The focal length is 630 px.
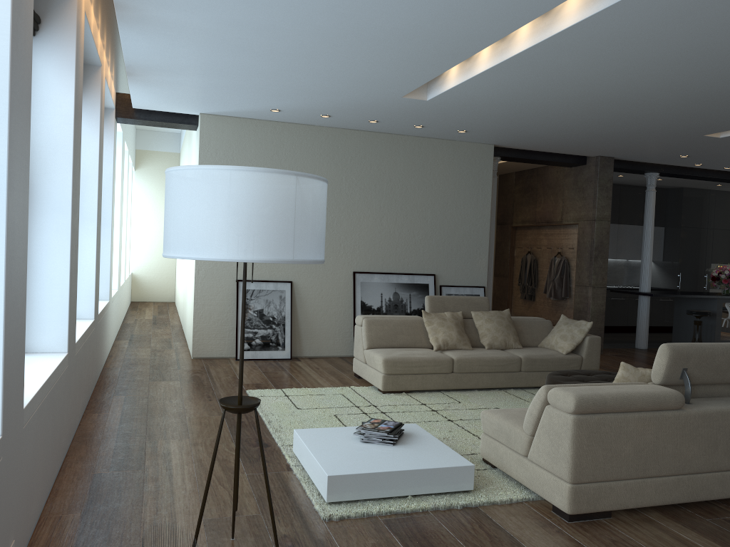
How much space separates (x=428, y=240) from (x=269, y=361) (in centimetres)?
272

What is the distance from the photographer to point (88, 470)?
388 centimetres

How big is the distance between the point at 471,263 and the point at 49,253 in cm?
600

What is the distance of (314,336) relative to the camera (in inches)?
324

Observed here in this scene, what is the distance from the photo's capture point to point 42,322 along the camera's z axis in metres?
4.04

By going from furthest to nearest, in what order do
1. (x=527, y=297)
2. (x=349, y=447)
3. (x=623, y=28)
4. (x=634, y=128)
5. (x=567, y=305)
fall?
1. (x=527, y=297)
2. (x=567, y=305)
3. (x=634, y=128)
4. (x=623, y=28)
5. (x=349, y=447)

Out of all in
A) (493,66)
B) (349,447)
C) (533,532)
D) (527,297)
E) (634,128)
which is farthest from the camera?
(527,297)

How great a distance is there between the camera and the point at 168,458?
4157mm

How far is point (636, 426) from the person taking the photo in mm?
3504

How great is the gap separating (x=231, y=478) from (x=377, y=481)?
93 cm

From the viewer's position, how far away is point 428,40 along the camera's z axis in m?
4.69

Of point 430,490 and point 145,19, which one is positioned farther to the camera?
point 145,19

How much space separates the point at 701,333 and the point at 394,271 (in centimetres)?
579

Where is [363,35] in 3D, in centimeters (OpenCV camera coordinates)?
(-1, -175, 464)

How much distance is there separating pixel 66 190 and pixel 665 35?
4.14 metres

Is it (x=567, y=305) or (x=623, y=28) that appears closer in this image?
(x=623, y=28)

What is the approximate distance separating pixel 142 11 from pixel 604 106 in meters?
4.49

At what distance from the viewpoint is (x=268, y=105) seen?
7057 millimetres

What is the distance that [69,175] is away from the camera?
13.3 ft

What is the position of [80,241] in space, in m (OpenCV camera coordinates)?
(-2.59, -0.30, 5.77)

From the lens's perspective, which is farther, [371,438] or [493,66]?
[493,66]

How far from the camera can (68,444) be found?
13.9 feet

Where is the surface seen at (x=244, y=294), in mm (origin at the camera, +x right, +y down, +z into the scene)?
(-529, 93, 2783)
